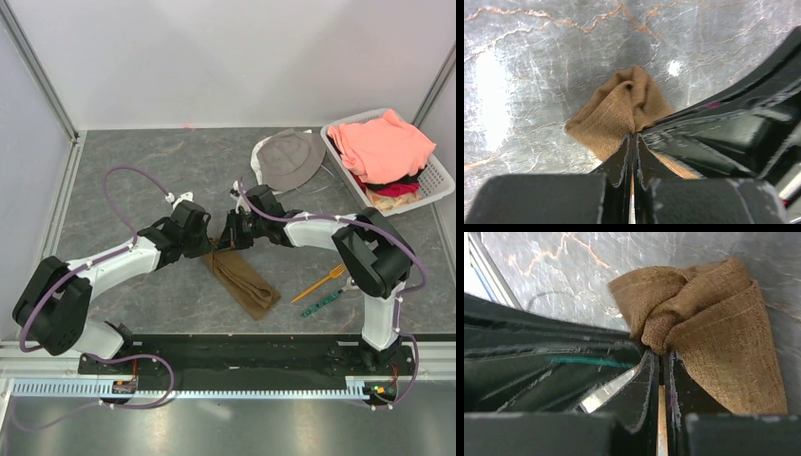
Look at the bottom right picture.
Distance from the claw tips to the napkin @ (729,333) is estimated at 3.3 cm.
